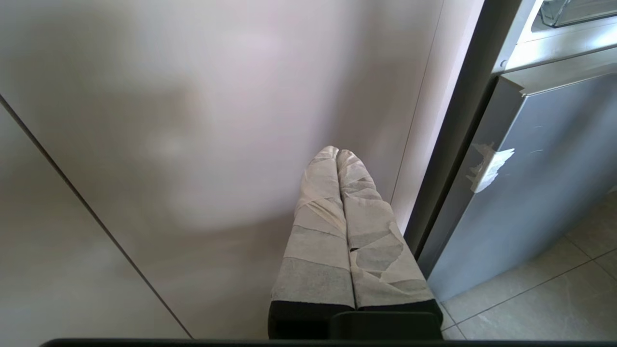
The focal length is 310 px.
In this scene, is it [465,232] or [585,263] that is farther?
[585,263]

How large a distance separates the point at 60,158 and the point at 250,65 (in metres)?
0.21

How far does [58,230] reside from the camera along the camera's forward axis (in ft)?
1.23

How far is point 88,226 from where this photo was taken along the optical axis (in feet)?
1.27

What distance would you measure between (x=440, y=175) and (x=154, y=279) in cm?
54.3

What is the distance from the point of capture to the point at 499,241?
0.79 metres

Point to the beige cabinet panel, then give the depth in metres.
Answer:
(193, 144), 0.367 metres

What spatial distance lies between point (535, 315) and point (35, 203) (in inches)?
48.97

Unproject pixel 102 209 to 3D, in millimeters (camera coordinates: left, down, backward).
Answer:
(239, 36, -378)

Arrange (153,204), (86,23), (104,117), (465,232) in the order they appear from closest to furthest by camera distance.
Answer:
(86,23), (104,117), (153,204), (465,232)

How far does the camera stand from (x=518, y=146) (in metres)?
0.50

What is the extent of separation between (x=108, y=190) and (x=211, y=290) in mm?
295

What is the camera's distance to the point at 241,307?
2.208 feet

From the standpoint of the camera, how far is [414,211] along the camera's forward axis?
74.4cm

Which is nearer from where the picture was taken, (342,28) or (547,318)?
(342,28)

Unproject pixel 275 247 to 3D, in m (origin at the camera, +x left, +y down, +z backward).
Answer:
(0.051, 0.122, -0.568)

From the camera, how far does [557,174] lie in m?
0.64

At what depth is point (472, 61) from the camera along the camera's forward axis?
1.557 ft
